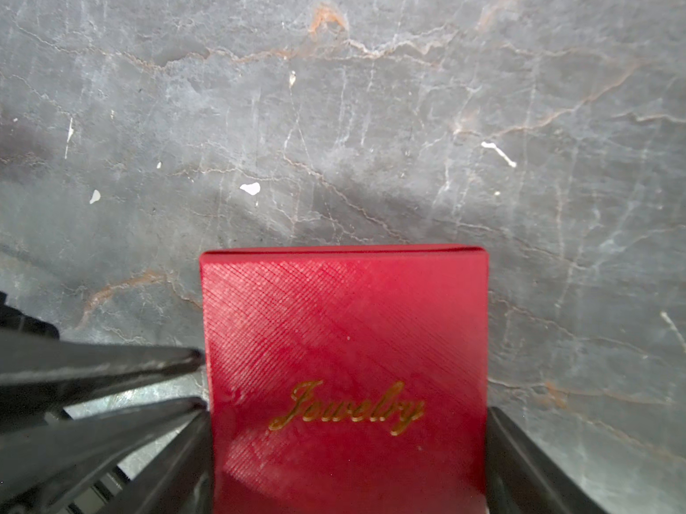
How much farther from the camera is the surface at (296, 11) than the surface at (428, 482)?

0.058m.

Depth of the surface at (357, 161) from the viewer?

0.136m.

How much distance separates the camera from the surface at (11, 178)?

0.220m.

